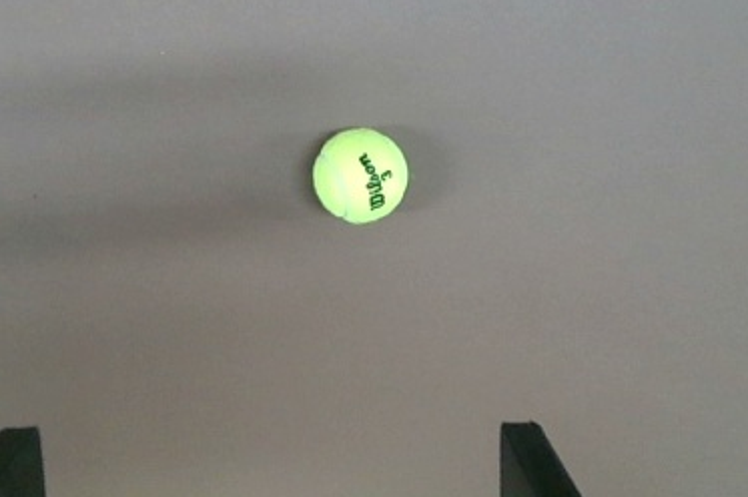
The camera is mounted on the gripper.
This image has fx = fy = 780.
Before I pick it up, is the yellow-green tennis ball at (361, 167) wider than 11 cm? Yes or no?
No.

